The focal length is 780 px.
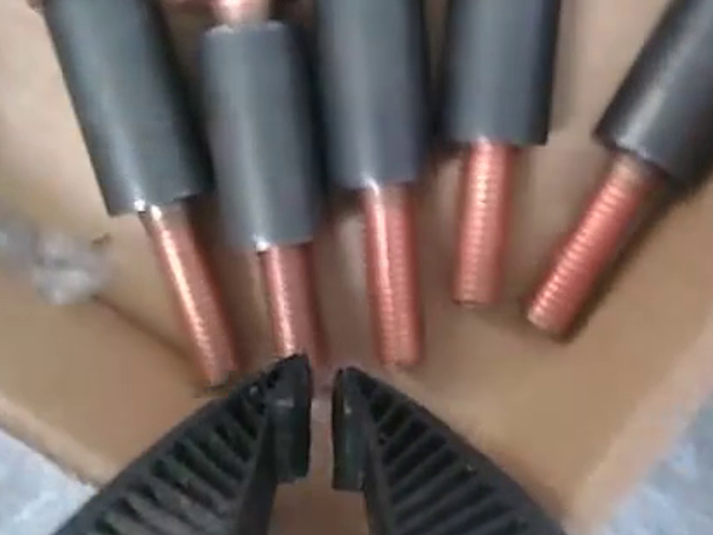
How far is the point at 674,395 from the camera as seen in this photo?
0.391 ft

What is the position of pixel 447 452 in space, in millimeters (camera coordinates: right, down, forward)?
(12, 25, 107)

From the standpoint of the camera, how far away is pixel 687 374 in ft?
0.388

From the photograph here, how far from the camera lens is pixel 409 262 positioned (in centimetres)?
14.5

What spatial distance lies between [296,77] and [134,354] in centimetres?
6.0

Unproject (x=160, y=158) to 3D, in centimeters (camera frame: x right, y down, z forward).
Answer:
(-3.5, -1.9, 13.8)

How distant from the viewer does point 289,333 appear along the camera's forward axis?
0.482 feet

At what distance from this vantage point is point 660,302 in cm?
13.2

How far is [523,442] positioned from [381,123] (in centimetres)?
6.5

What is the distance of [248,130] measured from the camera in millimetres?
137

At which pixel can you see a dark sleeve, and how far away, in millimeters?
[371,71], 135 millimeters

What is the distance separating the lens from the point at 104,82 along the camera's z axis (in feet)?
0.443

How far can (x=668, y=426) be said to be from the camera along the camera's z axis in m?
0.120

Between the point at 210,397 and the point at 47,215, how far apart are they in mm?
49

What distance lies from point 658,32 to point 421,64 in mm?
43
